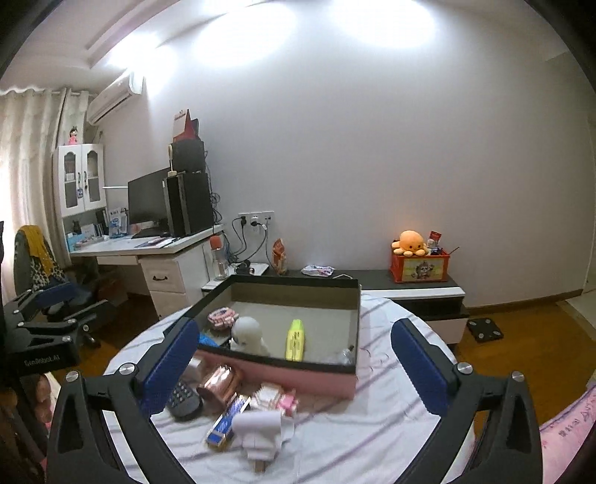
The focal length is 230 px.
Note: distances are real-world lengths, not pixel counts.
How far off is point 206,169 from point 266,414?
59.68 inches

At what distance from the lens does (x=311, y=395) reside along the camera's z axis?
241mm

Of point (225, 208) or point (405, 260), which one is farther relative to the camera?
point (225, 208)

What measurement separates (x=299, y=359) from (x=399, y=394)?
5.62 inches

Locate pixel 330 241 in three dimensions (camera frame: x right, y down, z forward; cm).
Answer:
(22.6, -8.2, 139.3)

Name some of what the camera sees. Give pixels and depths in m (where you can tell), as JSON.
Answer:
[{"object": "blue-gold packet", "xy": [227, 420]}, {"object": "black remote", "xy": [183, 398], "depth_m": 0.219}, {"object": "white round toy", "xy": [247, 331], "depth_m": 0.287}, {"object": "yellow marker", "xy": [295, 339], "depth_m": 0.328}]

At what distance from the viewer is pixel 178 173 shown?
1.130 m

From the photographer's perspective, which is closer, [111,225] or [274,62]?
[274,62]

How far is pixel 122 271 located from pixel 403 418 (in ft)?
8.666

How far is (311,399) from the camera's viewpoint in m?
0.236

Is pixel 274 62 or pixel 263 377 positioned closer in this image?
pixel 263 377

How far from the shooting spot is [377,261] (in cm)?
136.7

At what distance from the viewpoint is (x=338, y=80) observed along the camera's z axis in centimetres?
106.5

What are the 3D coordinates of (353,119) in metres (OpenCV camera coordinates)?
(0.348, -0.786, 1.134)

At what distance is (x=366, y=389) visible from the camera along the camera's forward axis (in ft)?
0.784

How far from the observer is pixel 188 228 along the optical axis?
1.207 m

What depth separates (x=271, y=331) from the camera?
1.238ft

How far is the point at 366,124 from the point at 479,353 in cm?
152.3
